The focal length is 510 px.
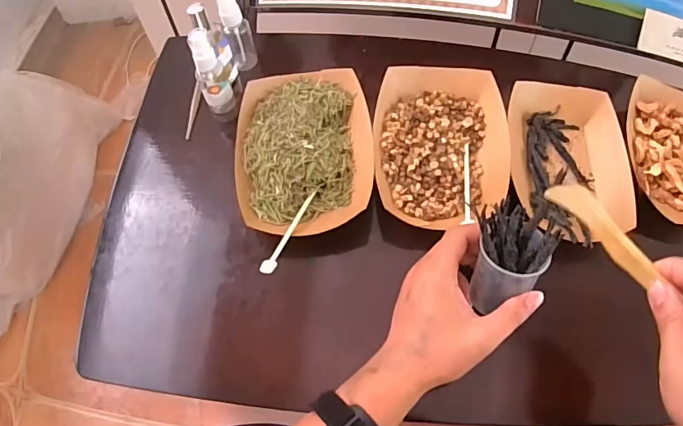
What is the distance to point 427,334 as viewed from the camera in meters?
0.35

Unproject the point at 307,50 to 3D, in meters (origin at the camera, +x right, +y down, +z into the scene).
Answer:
(-0.077, -0.347, 1.034)

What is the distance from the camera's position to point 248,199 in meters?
0.44

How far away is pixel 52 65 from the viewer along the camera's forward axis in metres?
1.35

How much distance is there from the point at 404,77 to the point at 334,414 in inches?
12.79

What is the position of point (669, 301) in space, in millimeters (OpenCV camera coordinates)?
(199, 49, 257)

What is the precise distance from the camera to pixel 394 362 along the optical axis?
0.35 meters

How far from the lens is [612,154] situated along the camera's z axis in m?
0.44

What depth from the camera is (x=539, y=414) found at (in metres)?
0.49

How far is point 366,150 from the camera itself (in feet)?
1.49

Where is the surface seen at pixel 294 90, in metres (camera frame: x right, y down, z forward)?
(-0.046, -0.119, 0.476)

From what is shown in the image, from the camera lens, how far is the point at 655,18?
1.595 ft

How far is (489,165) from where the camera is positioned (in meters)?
0.45
